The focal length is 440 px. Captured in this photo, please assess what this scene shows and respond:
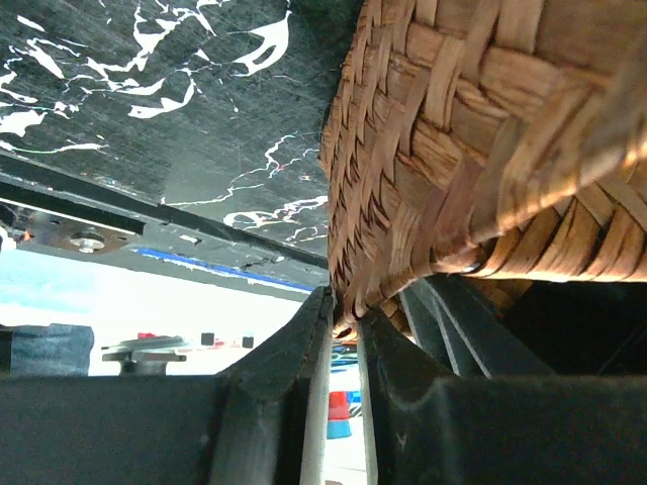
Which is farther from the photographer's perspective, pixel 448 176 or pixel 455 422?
pixel 448 176

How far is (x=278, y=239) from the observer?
0.315m

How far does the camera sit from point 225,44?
133mm

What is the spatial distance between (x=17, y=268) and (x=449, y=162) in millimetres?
427

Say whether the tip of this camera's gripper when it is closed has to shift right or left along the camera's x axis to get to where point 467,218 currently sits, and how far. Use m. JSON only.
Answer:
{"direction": "right", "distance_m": 0.018}

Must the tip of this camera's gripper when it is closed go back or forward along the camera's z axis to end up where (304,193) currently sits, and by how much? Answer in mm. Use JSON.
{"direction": "forward", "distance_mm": 89}

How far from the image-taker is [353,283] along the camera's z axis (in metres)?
0.127

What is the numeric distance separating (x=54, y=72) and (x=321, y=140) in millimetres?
92

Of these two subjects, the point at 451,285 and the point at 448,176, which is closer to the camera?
the point at 448,176

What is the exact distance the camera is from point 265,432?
48mm

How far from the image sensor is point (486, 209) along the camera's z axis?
70 millimetres

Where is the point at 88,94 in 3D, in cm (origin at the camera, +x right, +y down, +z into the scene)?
(-8.2, -5.2, 15.8)

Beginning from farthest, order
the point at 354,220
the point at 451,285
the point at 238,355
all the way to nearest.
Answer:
1. the point at 238,355
2. the point at 354,220
3. the point at 451,285

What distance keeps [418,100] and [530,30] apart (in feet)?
0.103

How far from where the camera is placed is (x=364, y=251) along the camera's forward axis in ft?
0.389

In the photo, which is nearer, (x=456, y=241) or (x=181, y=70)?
(x=456, y=241)

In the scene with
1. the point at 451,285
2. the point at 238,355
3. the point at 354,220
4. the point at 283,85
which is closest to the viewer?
the point at 451,285

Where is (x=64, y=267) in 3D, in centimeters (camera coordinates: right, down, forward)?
(-22.6, 2.2, 39.4)

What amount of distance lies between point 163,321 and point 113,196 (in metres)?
0.519

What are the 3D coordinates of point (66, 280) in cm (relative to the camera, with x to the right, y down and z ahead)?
(-25.3, 3.7, 44.3)

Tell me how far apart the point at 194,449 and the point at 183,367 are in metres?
1.251

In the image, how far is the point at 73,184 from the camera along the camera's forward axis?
0.783 ft

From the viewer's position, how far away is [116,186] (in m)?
0.231

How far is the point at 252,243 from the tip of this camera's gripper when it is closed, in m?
0.199

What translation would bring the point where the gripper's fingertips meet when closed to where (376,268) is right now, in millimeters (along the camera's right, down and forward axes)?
(7, -13, -38)

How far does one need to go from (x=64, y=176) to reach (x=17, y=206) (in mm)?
50

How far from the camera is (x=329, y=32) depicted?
0.417 feet
